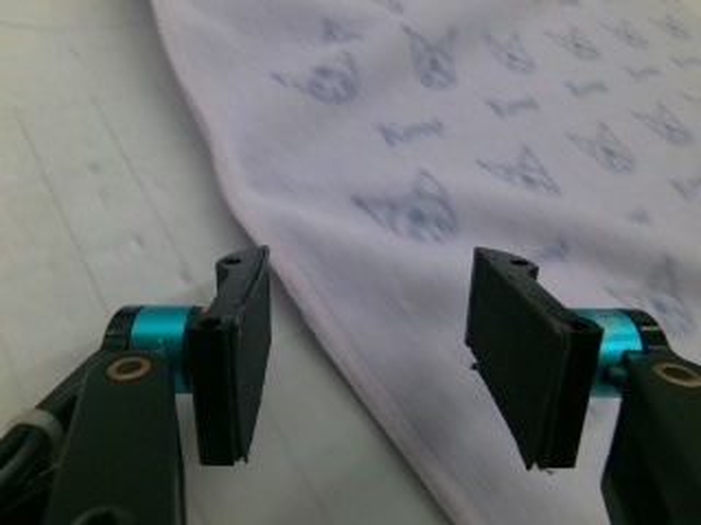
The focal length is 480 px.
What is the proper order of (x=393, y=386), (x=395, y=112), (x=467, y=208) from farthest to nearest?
1. (x=395, y=112)
2. (x=467, y=208)
3. (x=393, y=386)

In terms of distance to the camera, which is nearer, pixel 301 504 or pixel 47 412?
pixel 47 412

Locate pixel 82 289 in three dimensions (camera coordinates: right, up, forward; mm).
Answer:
(-60, -6, 102)

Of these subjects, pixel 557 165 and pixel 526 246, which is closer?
pixel 526 246

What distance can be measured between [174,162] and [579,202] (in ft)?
0.460

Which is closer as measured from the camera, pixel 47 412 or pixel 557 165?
pixel 47 412

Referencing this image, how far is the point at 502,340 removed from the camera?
86mm

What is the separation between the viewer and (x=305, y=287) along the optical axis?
10.2 centimetres

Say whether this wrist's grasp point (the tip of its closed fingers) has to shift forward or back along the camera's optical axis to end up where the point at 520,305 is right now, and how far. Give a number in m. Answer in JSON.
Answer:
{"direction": "back", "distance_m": 0.032}

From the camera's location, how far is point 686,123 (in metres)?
0.245

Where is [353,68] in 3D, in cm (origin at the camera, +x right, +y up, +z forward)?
(0.1, 7.1, 17.3)

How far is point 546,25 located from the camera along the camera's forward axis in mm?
258

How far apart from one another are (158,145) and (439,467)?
0.363 feet

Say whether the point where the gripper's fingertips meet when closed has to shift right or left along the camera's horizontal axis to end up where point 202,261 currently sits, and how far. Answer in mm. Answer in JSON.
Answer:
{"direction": "left", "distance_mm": 40}

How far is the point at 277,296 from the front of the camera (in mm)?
99

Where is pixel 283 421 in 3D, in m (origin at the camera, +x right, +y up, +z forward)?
(-0.014, -0.034, 0.102)

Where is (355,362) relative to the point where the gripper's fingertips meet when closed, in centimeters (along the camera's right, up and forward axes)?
(-0.2, -1.6, -0.1)

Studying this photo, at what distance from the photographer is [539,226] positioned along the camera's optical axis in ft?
0.532

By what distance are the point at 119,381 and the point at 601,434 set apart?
0.332 ft

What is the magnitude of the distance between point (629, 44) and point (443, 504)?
0.934ft

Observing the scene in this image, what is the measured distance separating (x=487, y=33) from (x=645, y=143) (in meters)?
0.087

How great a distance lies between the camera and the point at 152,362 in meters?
0.067

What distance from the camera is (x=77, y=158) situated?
0.394ft

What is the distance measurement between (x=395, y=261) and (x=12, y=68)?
0.121 metres

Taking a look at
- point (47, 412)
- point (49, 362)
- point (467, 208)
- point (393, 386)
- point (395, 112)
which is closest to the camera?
point (47, 412)

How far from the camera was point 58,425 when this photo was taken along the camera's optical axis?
0.062 m

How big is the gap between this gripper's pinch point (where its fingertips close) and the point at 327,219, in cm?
2.2
